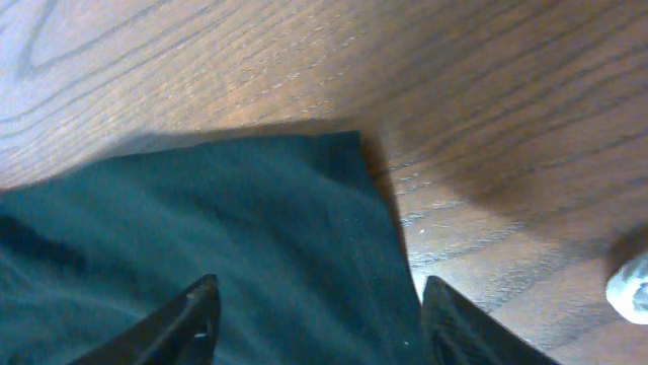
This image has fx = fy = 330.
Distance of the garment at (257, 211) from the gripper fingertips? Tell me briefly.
The garment at (257, 211) lies roughly 0.080 m from the fingertips.
